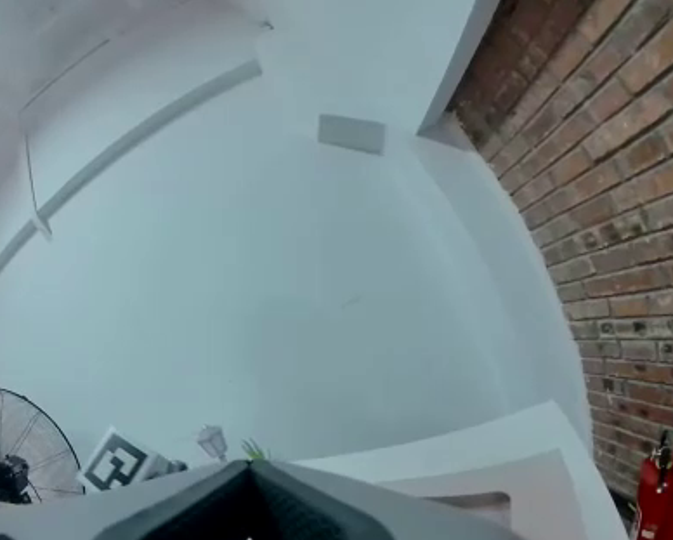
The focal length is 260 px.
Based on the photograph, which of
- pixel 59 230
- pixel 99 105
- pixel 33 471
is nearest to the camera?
pixel 33 471

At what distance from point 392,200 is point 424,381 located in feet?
1.900

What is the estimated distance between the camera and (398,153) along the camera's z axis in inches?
33.49

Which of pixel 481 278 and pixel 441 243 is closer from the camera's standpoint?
pixel 481 278

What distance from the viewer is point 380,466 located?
40.5 centimetres

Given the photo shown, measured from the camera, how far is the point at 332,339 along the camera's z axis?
0.780m

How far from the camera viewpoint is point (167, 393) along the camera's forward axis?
669 mm

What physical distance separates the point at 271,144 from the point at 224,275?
50.1 centimetres

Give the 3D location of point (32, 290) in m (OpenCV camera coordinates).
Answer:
(-1.312, 0.020, 0.662)

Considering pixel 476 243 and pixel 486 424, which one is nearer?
pixel 486 424

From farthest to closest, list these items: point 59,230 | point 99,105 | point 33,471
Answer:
1. point 99,105
2. point 59,230
3. point 33,471

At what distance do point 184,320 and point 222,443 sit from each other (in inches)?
16.44

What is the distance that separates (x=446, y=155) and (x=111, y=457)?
97.9cm

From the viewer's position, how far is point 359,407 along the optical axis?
2.442 ft

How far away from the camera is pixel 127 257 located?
75.5 centimetres

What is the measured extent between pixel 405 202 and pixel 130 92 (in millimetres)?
1252

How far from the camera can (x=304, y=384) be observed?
73.8 cm

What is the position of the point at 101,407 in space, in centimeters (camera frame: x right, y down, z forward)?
(-83.7, 48.5, 61.2)

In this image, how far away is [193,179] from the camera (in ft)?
2.785

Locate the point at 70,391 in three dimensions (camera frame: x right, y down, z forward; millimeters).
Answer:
(-1014, 445, 599)

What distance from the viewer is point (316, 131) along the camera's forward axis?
92.6 centimetres

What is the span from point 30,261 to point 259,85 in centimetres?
129.9

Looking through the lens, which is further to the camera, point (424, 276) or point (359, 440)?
point (424, 276)
